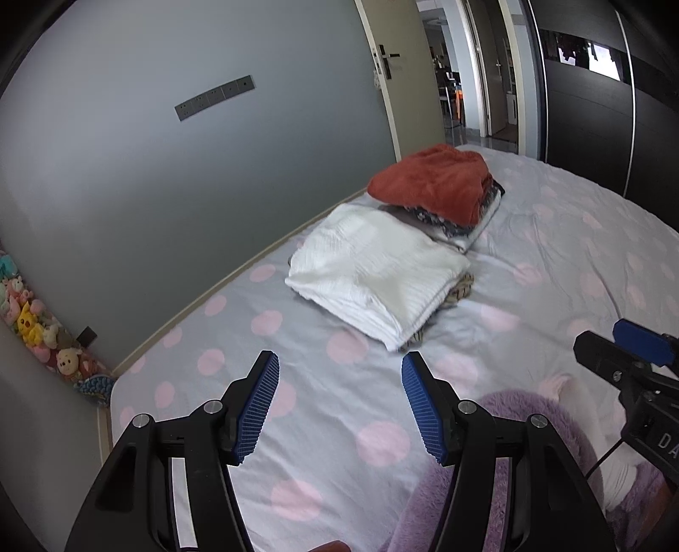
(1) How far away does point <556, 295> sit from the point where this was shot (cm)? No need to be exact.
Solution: Its depth is about 38 centimetres.
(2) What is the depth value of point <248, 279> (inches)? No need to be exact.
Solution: The camera is 26 inches from point <248, 279>.
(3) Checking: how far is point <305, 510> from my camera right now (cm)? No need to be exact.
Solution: Somewhere near 26 centimetres.
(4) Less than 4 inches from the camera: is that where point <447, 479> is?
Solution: no
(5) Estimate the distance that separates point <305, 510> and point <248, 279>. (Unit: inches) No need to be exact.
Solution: About 21 inches.
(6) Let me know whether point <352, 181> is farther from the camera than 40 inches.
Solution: yes
